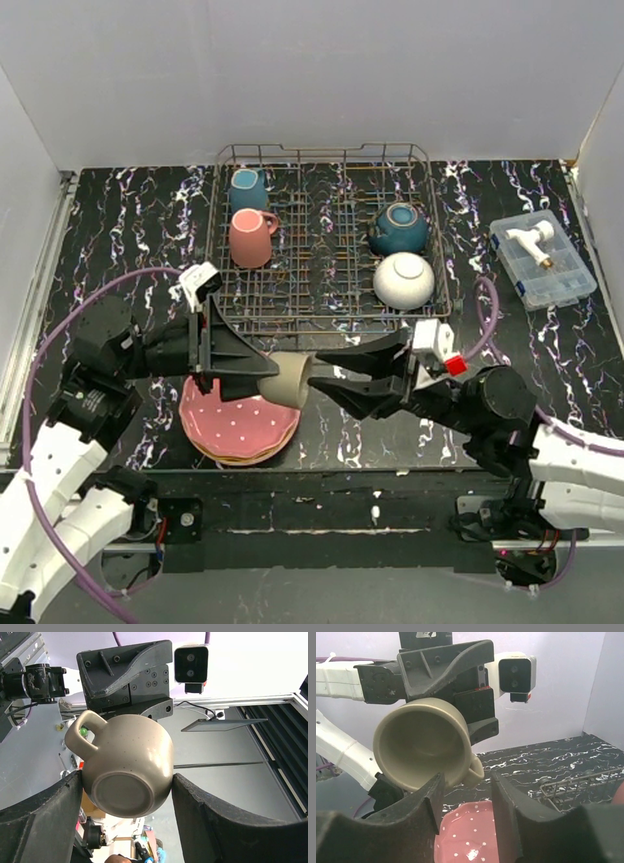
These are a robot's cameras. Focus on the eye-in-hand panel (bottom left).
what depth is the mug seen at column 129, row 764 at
roughly 12.0 centimeters
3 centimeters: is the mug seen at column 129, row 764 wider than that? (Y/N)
Y
